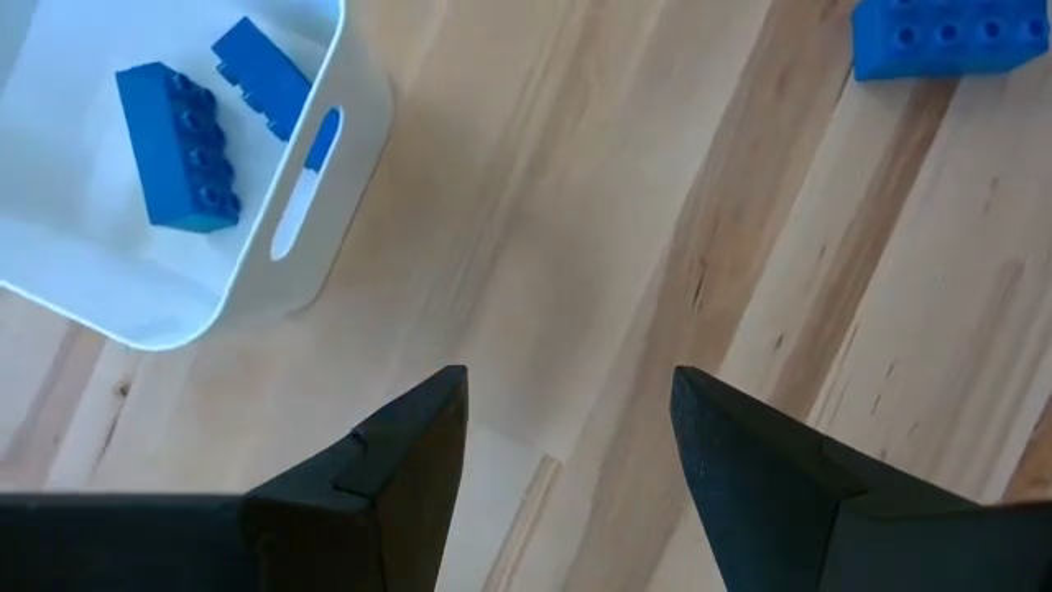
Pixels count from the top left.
- Which side of the image should the blue block seen at (257, 68) move toward to become horizontally centred?
= right
- If the blue block seen at (257, 68) marks the destination, how far should the small blue studded plastic brick seen at (170, 106) travel left/right, up/down and forward/back as the camera sees it? Use m. Count right and down and forward as positive.
= 0.036, -0.015, -0.001
